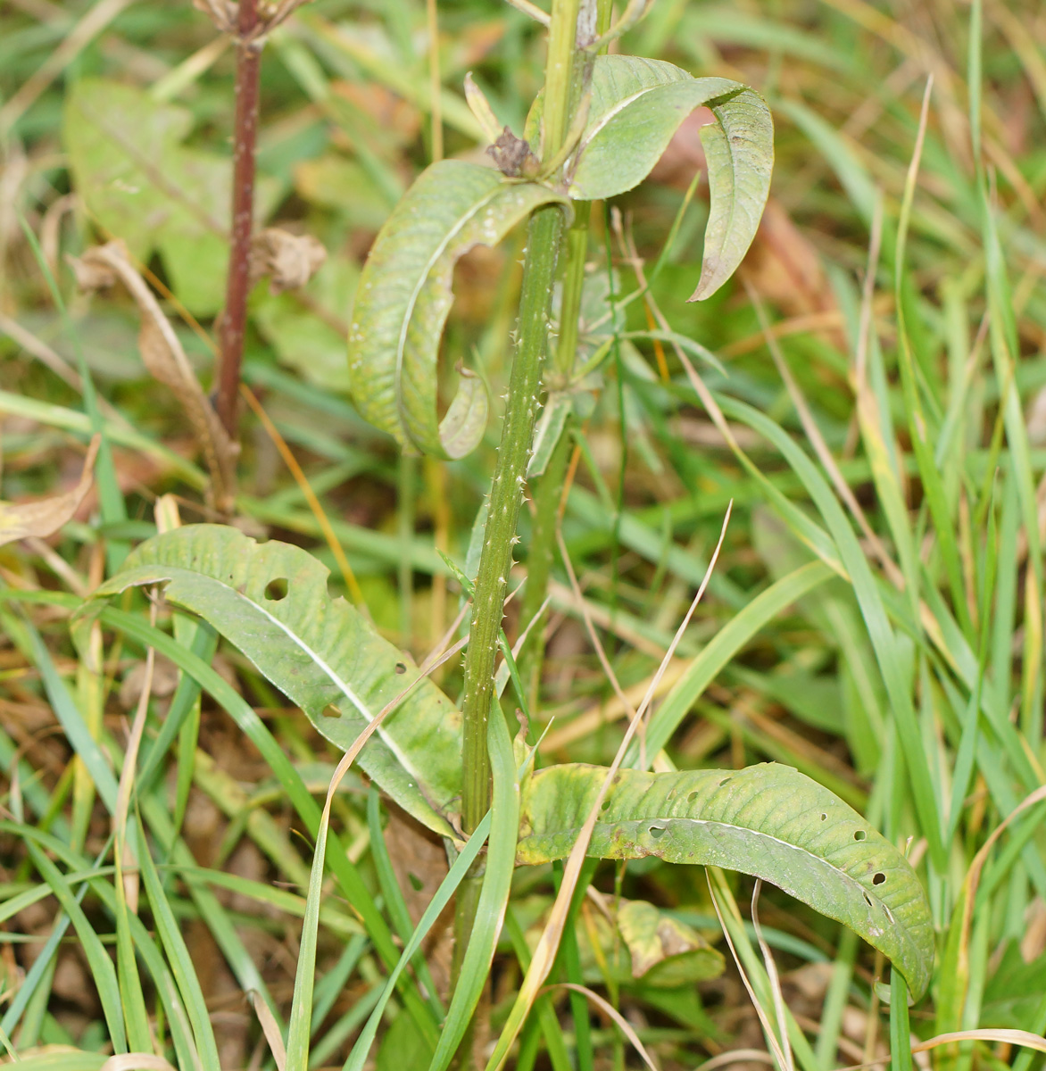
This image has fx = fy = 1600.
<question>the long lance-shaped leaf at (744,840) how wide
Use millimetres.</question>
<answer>29 mm</answer>
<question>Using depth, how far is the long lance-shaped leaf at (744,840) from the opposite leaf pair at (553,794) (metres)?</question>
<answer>0.055 m</answer>
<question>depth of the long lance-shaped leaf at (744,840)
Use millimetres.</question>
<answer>417 mm</answer>
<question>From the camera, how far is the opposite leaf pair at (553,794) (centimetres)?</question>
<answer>43.9 cm</answer>
